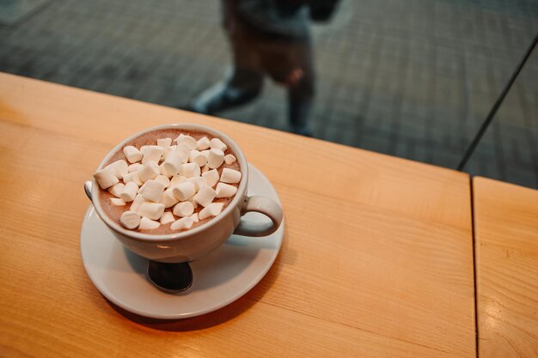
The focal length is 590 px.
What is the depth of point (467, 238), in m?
0.50
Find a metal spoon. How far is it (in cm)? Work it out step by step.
Position in the image: (170, 276)
Edges: (148, 272), (192, 281)
Size in pixels = √((192 − 148)² + (281 − 272)²) = 45 px
Real size ≈ 3.3 cm
Depth = focal length × real size ÷ size in pixels = 590 × 3.3 ÷ 45 = 43.3 cm
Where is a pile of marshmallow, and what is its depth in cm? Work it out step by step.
Position in the image: (169, 182)
Edges: (104, 189), (240, 172)
Size in pixels = √((240 − 104)² + (189 − 172)²) = 137 px
Real size ≈ 9.8 cm
Depth = focal length × real size ÷ size in pixels = 590 × 9.8 ÷ 137 = 42.2 cm
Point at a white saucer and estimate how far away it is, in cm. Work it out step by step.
Position in the image: (207, 270)
Edges: (90, 278), (278, 252)
Size in pixels = √((278 − 90)² + (278 − 252)²) = 190 px
Real size ≈ 14.2 cm
Depth = focal length × real size ÷ size in pixels = 590 × 14.2 ÷ 190 = 44.1 cm
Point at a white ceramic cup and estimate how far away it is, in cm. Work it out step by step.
Position in the image: (203, 232)
Edges: (103, 220), (280, 208)
Size in pixels = √((280 − 103)² + (220 − 208)²) = 177 px
Real size ≈ 12.4 cm
Depth = focal length × real size ÷ size in pixels = 590 × 12.4 ÷ 177 = 41.3 cm
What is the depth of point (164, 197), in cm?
41.4
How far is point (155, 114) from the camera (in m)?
0.59
